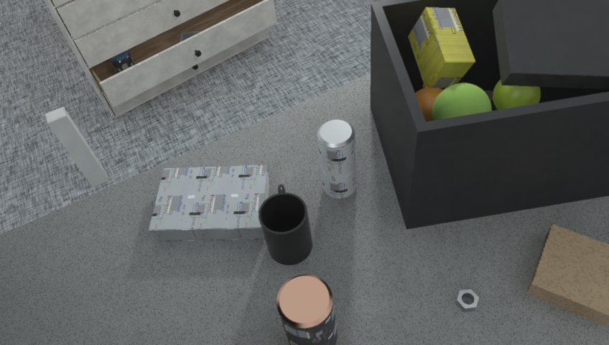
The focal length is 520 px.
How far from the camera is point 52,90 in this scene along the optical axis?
8.017 ft

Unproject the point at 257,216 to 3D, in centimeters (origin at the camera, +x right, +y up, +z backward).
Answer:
(-7.1, -6.6, -78.3)

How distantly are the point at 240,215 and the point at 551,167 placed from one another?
17.47 inches

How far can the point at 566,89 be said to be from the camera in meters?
0.92

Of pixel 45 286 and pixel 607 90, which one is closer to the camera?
pixel 45 286

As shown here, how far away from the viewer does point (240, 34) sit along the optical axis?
227.0 cm

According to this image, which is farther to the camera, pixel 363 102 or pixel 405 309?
pixel 363 102

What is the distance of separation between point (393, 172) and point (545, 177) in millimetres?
217

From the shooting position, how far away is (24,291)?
78.3cm

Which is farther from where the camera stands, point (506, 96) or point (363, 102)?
point (363, 102)

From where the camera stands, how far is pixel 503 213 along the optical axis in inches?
30.91

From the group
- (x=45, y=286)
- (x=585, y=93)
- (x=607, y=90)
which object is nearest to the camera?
(x=45, y=286)

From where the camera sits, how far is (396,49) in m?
0.70

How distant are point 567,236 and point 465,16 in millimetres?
354

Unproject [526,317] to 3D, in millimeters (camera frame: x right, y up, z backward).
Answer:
(293, -191, -688)

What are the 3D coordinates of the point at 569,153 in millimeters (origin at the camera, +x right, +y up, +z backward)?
(347, 25, -686)

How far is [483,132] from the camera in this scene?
24.72 inches

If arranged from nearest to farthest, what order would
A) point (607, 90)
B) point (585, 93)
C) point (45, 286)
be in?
1. point (45, 286)
2. point (607, 90)
3. point (585, 93)

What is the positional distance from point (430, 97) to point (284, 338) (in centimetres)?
38.9

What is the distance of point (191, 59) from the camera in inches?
86.40

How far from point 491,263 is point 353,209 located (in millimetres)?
215

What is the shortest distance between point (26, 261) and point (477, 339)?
0.68 metres

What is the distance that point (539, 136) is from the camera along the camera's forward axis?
648 mm
